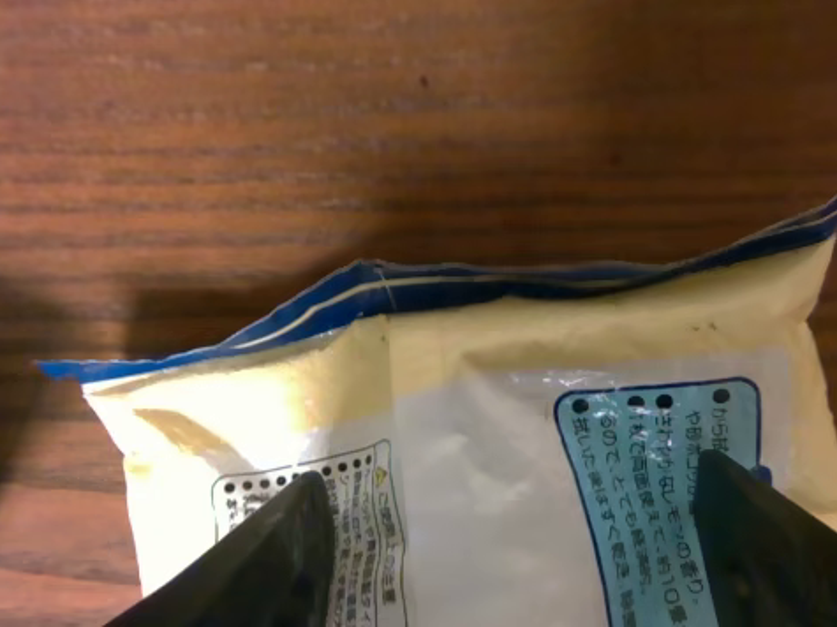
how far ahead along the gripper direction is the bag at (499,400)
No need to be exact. 1 cm.
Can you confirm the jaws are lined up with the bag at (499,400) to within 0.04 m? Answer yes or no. Yes.
